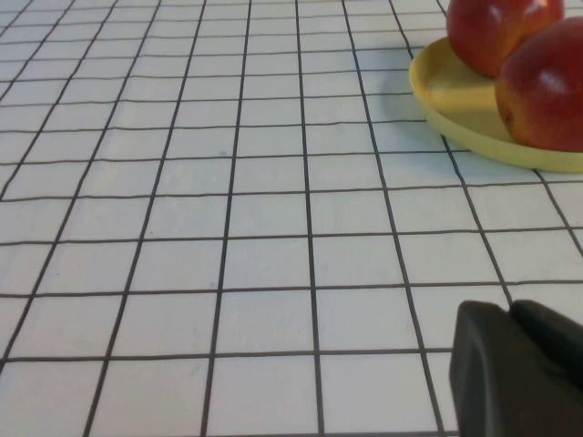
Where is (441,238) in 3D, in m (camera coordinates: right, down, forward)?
(0.086, 0.007, 0.311)

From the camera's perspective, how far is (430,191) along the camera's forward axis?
342 millimetres

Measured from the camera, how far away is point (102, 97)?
45.8 cm

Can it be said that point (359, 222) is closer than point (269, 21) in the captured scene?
Yes

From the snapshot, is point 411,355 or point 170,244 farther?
point 170,244

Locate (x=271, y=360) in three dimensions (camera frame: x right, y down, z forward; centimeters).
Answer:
(-0.8, 6.3, 25.7)

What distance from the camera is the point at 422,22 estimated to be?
538mm

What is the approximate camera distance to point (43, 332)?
276mm

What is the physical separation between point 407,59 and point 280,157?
177mm

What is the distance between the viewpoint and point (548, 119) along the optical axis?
32.4 cm

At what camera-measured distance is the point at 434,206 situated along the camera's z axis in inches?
13.06

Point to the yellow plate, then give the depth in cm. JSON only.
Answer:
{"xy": [455, 101], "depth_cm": 41.8}

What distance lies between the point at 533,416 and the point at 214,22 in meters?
0.557

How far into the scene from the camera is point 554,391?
81 mm

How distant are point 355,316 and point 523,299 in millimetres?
84

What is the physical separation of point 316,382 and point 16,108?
0.352 meters

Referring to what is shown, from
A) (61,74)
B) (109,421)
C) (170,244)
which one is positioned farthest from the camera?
(61,74)

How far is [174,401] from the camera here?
0.244 m
